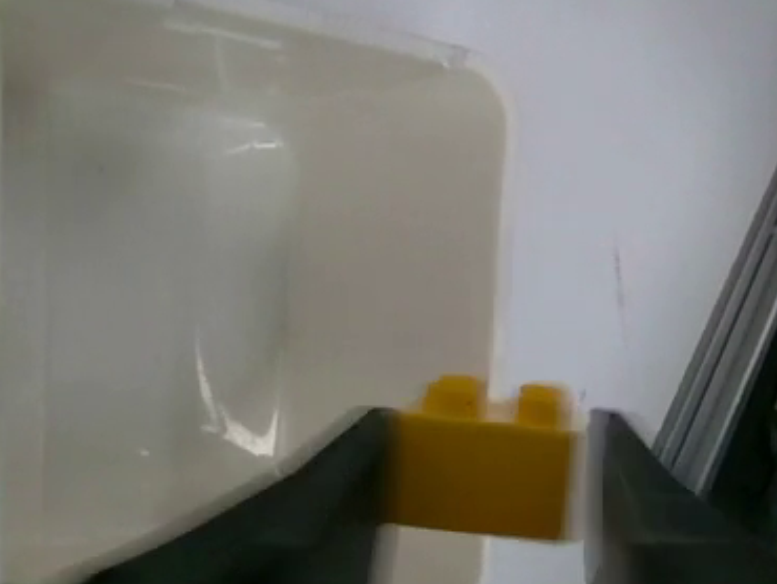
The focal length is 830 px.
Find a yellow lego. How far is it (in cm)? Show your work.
Position in the image: (471, 471)
Opposite edges: (394, 447), (570, 465)
Size in pixels = √((570 − 394)² + (465 − 447)²) = 177 px
Real size ≈ 2.8 cm
Depth = focal length × real size / size in pixels = 830 × 2.8 / 177 = 13.1 cm
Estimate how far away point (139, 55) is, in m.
0.19
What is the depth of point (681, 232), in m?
0.40
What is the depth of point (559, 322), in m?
0.35
